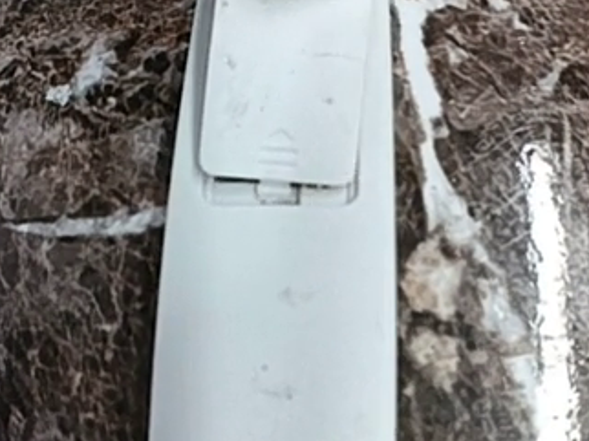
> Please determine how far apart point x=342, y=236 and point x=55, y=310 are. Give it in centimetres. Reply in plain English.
Taking depth into account, point x=342, y=236 and point x=55, y=310 are 5.9 cm apart.
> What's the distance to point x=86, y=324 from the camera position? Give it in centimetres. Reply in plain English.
Point x=86, y=324 sits 11.2 cm from the camera.
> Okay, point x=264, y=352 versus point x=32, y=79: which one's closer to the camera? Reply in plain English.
Weighing point x=264, y=352 against point x=32, y=79 for camera distance, the nearer is point x=264, y=352.
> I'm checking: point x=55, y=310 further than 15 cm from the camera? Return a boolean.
false
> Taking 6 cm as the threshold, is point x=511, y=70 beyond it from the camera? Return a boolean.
true
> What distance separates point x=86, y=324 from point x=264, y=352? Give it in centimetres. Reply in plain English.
Measured in 3D, the distance from point x=86, y=324 to point x=264, y=352 is 4.3 cm.
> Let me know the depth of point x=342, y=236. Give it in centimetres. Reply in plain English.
Point x=342, y=236 sits 9.1 cm from the camera.
